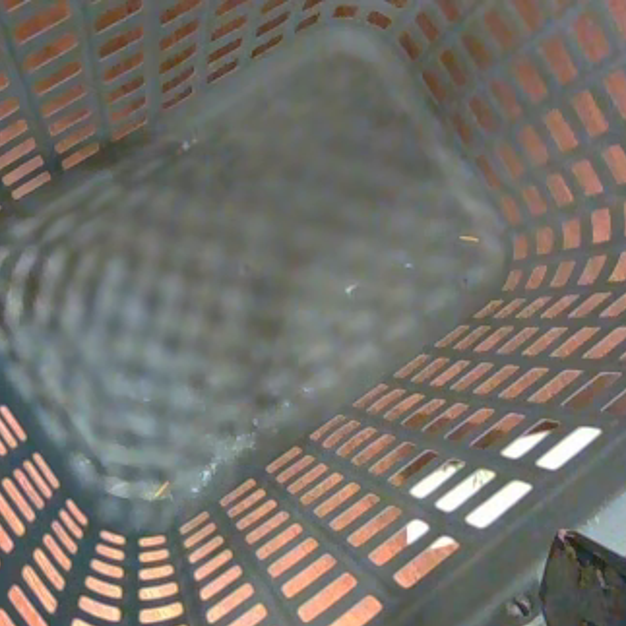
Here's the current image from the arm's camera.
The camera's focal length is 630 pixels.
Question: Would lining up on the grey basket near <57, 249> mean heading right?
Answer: no

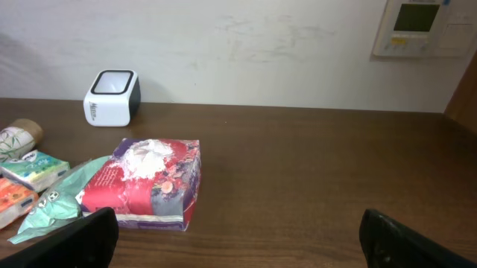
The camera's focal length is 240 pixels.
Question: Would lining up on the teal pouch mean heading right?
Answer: no

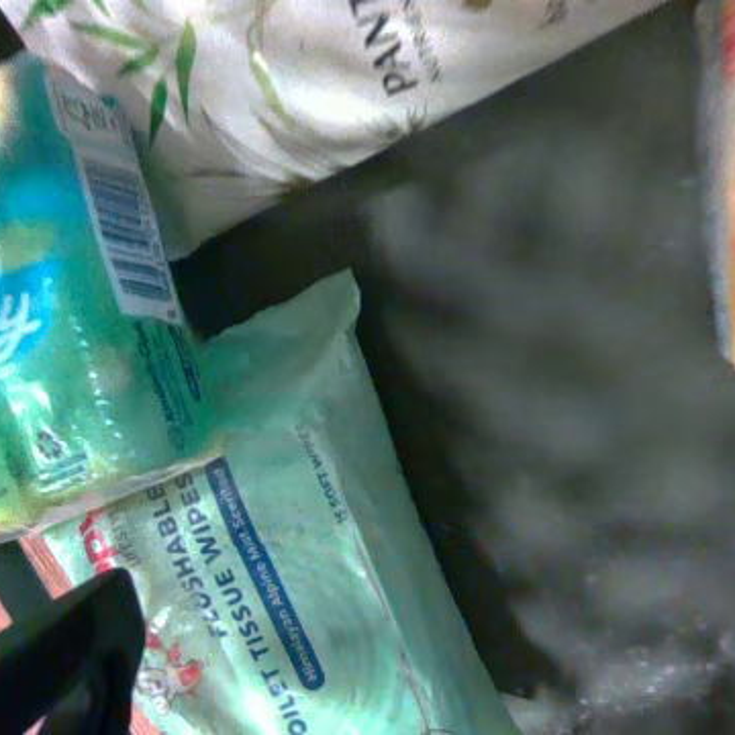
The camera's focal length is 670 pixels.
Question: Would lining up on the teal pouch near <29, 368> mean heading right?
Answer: no

